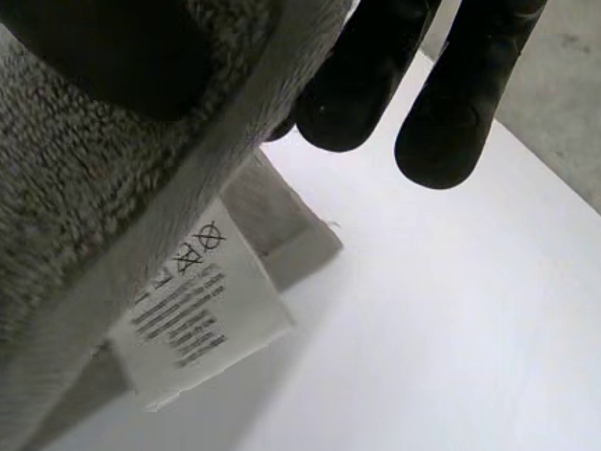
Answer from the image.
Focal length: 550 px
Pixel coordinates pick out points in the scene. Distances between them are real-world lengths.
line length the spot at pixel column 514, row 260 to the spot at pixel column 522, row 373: 10.5 centimeters
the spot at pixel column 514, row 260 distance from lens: 43.1 centimeters
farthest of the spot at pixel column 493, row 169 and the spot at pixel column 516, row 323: the spot at pixel column 493, row 169
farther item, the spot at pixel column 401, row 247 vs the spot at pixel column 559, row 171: the spot at pixel column 559, row 171
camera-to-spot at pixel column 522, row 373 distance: 35.2 centimeters
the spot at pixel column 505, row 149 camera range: 56.8 centimeters
